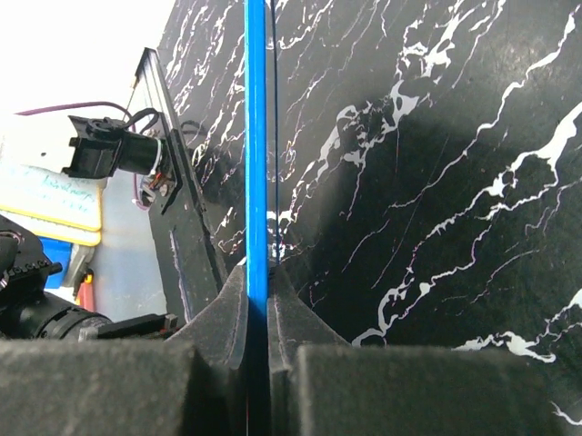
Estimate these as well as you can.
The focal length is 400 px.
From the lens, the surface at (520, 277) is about 201mm away.
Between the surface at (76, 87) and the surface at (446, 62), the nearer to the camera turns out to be the surface at (446, 62).
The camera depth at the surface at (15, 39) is 690mm.
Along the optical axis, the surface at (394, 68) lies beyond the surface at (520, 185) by 77mm.
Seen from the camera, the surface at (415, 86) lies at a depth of 269mm.
